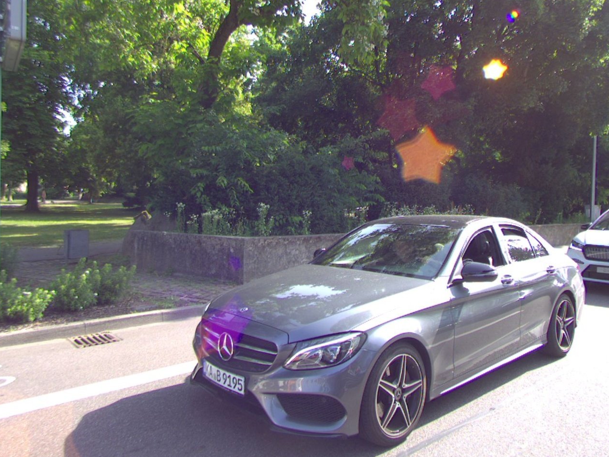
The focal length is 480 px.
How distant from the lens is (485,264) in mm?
4581

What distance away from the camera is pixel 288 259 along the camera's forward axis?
356 inches

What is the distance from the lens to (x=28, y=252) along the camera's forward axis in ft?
37.2

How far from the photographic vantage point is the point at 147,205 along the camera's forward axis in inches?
428

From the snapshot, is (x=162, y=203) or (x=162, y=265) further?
(x=162, y=203)

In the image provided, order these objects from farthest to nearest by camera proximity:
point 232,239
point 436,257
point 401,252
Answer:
1. point 232,239
2. point 401,252
3. point 436,257

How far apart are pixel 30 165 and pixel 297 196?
108ft

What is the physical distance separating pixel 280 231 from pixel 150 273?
292 centimetres

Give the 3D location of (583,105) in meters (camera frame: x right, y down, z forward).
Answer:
(9.74, -4.15, 16.85)

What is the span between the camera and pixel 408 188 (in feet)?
46.2

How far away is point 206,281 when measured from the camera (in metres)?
8.23

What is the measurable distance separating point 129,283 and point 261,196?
11.4ft

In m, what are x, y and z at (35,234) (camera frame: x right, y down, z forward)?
(-10.12, 0.21, 17.62)

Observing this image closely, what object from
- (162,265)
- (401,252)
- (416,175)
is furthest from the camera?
(416,175)

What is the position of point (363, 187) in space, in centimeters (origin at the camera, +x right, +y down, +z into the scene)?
(162, -109, 1324)

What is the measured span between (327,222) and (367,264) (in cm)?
631

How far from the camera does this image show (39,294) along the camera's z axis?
641 cm

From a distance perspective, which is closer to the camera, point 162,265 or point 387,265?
point 387,265

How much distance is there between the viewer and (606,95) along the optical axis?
1838 centimetres

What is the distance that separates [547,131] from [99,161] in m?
20.8

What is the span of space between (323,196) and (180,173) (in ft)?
10.8

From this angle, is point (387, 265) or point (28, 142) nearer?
point (387, 265)

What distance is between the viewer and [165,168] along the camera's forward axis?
10.5 m
